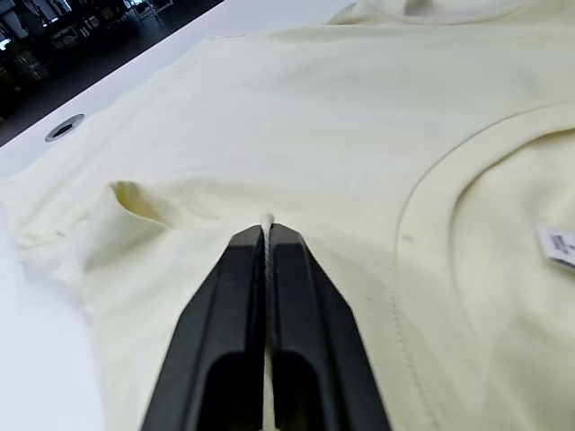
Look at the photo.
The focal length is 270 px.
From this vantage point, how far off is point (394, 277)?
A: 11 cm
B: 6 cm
A
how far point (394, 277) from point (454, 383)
4 cm
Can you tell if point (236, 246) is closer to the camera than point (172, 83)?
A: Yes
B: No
A
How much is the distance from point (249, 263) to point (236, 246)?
1 cm
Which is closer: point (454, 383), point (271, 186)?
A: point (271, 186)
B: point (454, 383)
B
